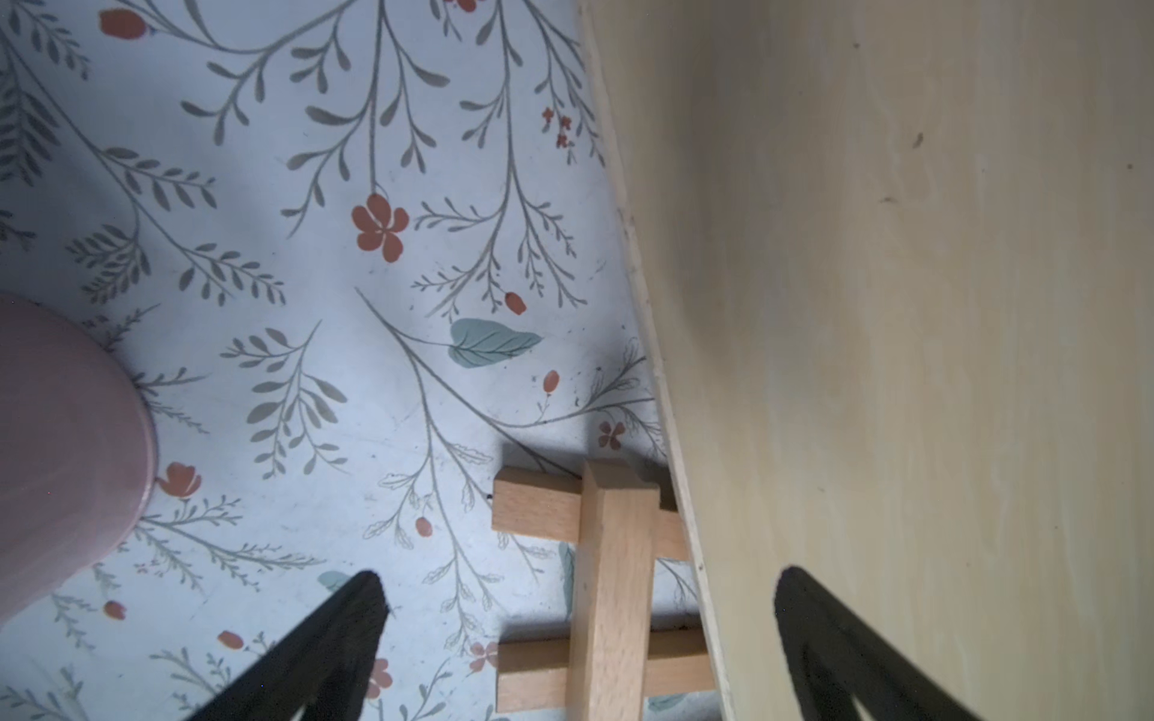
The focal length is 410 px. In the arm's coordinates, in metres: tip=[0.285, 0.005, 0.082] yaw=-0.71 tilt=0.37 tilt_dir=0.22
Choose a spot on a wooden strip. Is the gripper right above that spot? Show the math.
Wooden strip: pixel (535, 499)
Where the gripper would land: (541, 478)
Offset right in the picture ≈ -0.003 m
Offset up in the picture ≈ -0.005 m
Picture right, in the arm's axes = (cos(yaw), sin(yaw)) = (cos(-0.71), sin(-0.71)) = (0.758, -0.652)
Picture up, in the arm's axes = (-sin(yaw), cos(yaw)) = (0.652, 0.758)
Move = offset right × picture right + offset up × picture up = -0.003 × (0.758, -0.652) + (-0.005) × (0.652, 0.758) = (-0.006, -0.002) m
Target = tip + move = (0.285, 0.005) + (-0.006, -0.002) = (0.279, 0.003) m
Distance to move = √((-0.006)² + (-0.002)²) = 0.006 m
Lined up (within 0.02 m)? 0.006 < 0.02, so yes
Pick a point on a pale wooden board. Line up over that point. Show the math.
Pale wooden board: pixel (895, 304)
Where the gripper would land: (541, 478)
Offset right in the picture ≈ 0.123 m
Offset up in the picture ≈ 0.059 m
Picture right, in the arm's axes = (cos(yaw), sin(yaw)) = (cos(-0.71), sin(-0.71)) = (0.758, -0.652)
Picture up, in the arm's axes = (-sin(yaw), cos(yaw)) = (0.652, 0.758)
Move = offset right × picture right + offset up × picture up = 0.123 × (0.758, -0.652) + 0.059 × (0.652, 0.758) = (0.132, -0.035) m
Target = tip + move = (0.285, 0.005) + (0.132, -0.035) = (0.417, -0.030) m
Distance to move = √(0.132² + (-0.035)²) = 0.137 m
Lined up already (within 0.02 m)? 0.137 ≥ 0.02, so no
